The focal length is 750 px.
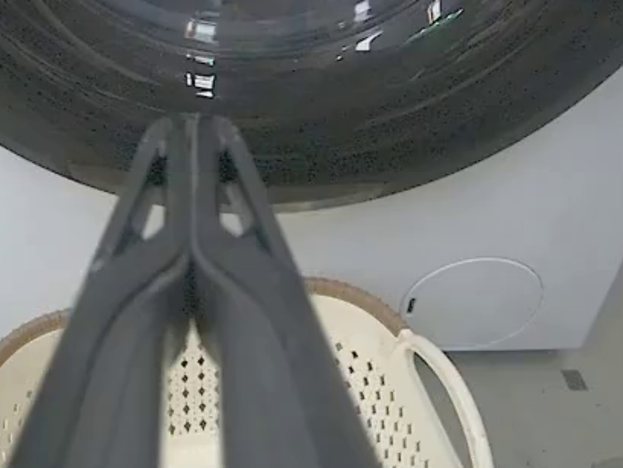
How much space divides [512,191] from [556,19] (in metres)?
0.178

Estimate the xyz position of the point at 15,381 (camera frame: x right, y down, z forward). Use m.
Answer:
(-0.200, 0.101, 0.506)

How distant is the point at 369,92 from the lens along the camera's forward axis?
1.413 feet

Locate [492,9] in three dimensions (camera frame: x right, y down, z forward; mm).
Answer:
(99, -121, 407)

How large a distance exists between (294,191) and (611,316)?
0.434 m

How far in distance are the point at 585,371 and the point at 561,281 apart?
131 millimetres

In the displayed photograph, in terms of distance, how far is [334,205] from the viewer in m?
0.487

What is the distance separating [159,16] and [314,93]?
0.111 m

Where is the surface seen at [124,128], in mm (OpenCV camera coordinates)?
(-111, -60, 431)

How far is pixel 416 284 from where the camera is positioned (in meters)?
0.624

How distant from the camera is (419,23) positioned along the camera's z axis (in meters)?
0.423

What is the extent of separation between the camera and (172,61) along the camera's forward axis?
17.28 inches

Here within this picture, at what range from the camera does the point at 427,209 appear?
1.856 ft

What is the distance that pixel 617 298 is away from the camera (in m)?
0.798

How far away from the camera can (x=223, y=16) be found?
0.460 m

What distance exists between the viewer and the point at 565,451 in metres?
0.672
